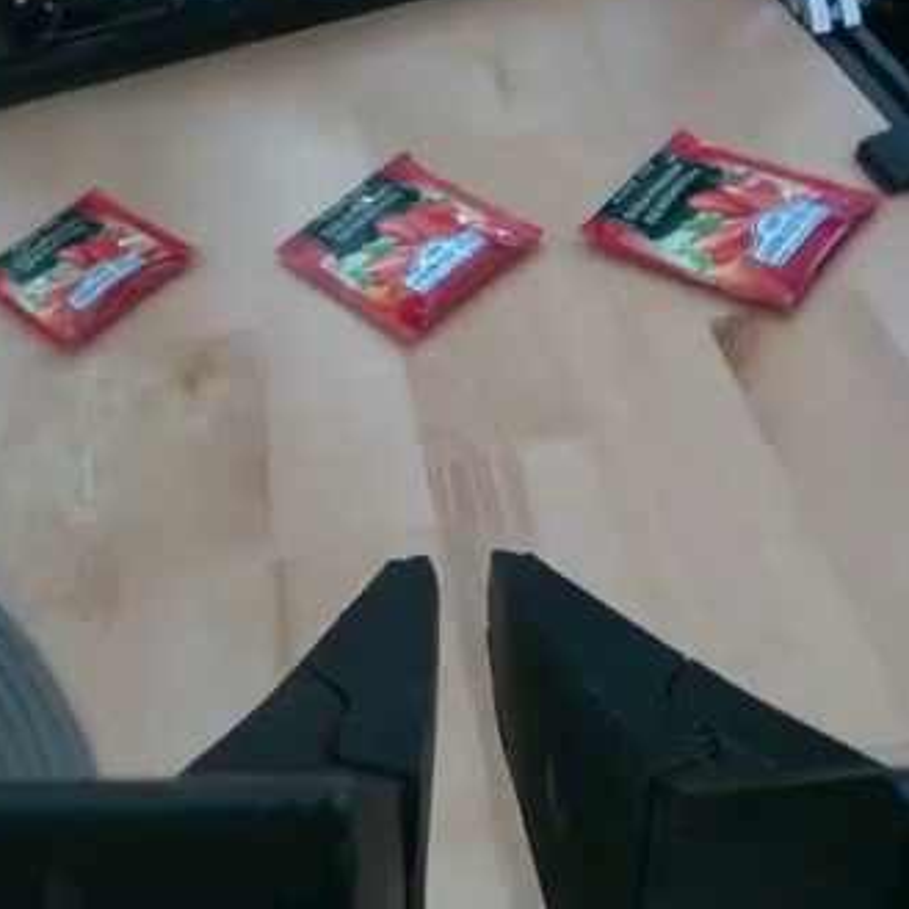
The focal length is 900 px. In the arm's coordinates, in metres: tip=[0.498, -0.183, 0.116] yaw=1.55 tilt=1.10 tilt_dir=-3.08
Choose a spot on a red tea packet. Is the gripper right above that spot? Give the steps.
Red tea packet: at (728, 219)
Spot straight below the gripper: (505, 861)
Error right in the image ≈ 0.091 m
Error up in the image ≈ 0.185 m
Image right, in the arm's axes = (cos(yaw), sin(yaw)) = (cos(1.55), sin(1.55)) = (0.021, 1.000)
Image up, in the arm's axes = (-sin(yaw), cos(yaw)) = (-1.000, 0.021)
Move = error right × image right + error up × image up = 0.091 × (0.021, 1.000) + 0.185 × (-1.000, 0.021) = (-0.183, 0.095) m
Goal = tip + move = (0.498, -0.183) + (-0.183, 0.095) = (0.315, -0.088) m
Length of the move = √((-0.183)² + 0.095²) = 0.206 m
Lined up (within 0.02 m)? 0.206 ≥ 0.02, so no
